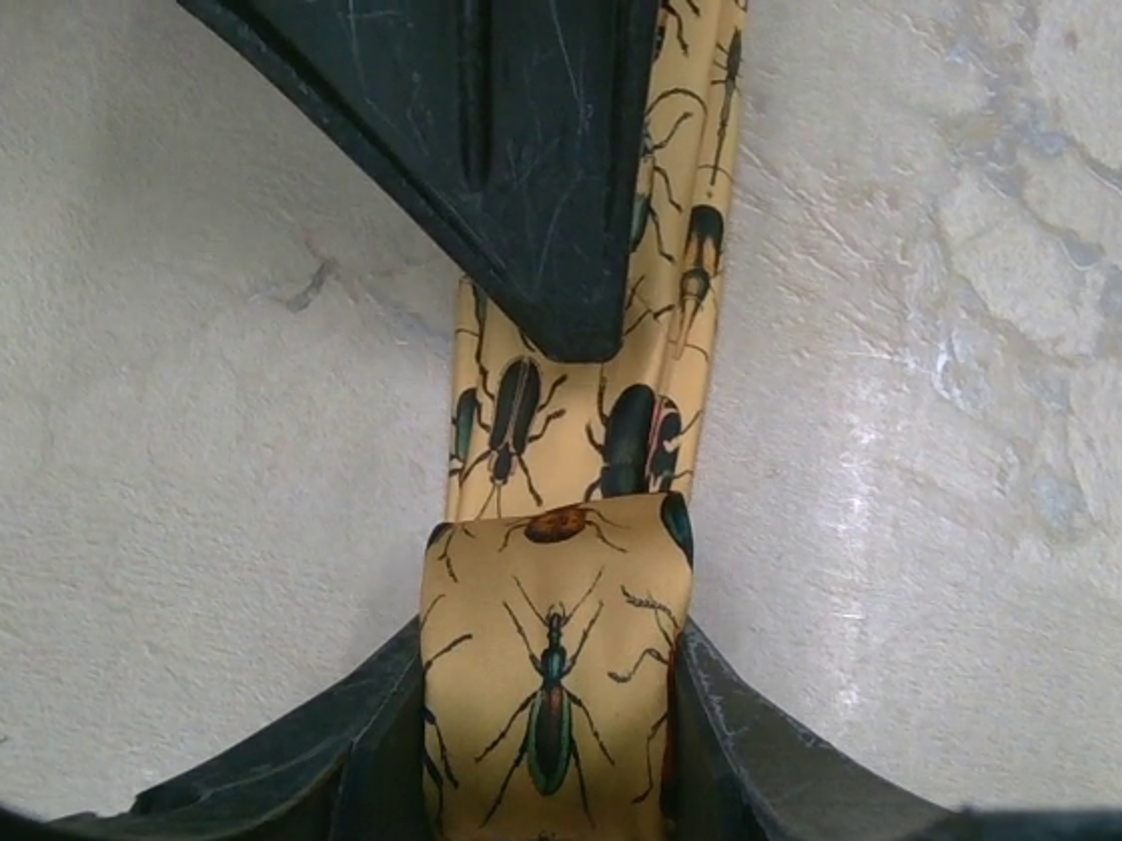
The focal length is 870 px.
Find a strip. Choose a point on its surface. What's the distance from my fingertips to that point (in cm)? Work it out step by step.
Where the fingertips would meet: at (561, 626), depth ≈ 14.8 cm
Strip: at (559, 545), depth ≈ 12.7 cm
Forward = object depth - fingertip depth = 12.7 - 14.8 = -2.1 cm
Right of the fingertips ≈ 0.1 cm
Down from the fingertips ≈ -1.5 cm
Straight-line distance = √(forward² + right² + down²) = √((-2.1)² + 0.1² + (-1.5)²) = 2.6 cm
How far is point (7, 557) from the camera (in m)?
0.15
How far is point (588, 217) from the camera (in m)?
0.13
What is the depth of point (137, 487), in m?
0.16
